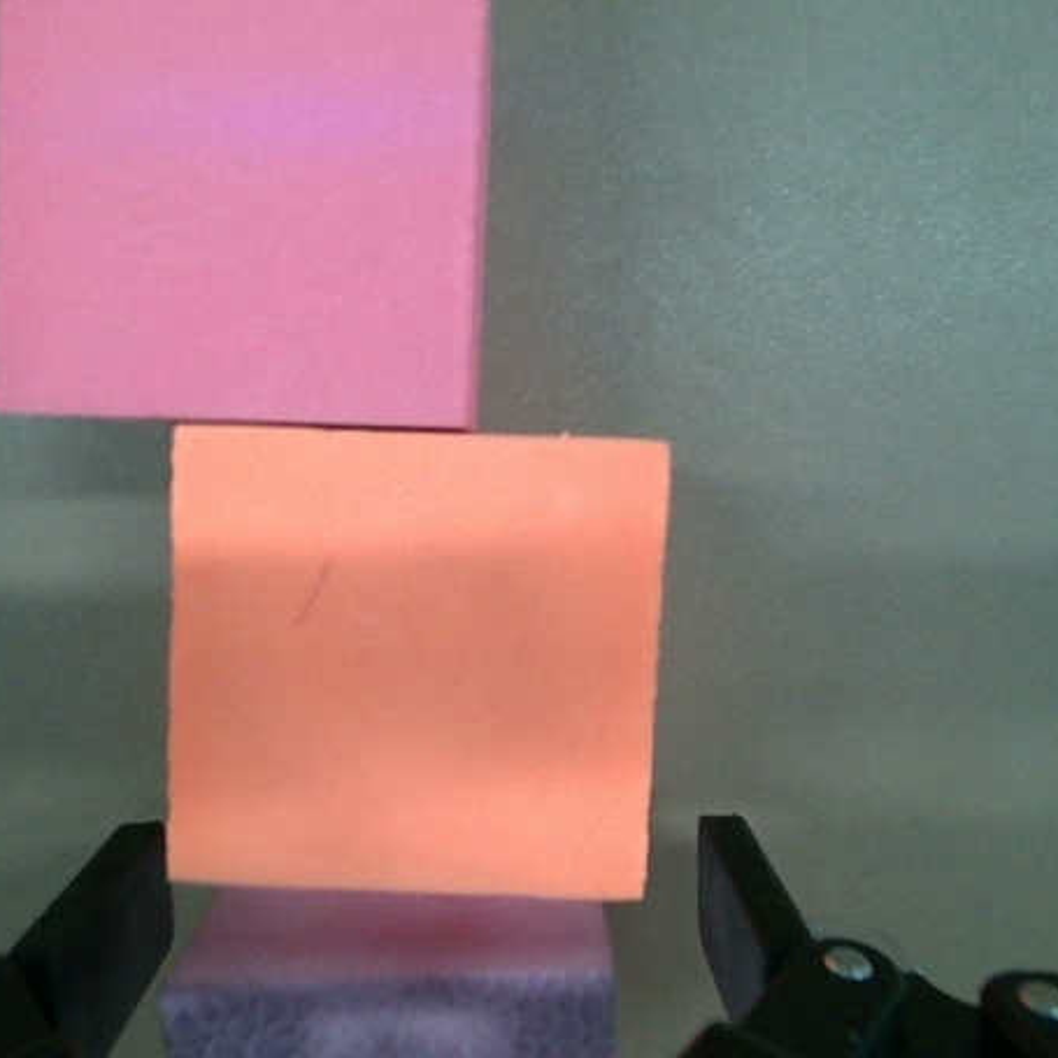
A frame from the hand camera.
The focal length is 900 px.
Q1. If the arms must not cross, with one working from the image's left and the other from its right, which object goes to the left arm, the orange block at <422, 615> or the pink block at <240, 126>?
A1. The pink block

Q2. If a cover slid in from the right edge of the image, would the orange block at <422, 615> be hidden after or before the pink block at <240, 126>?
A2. Before

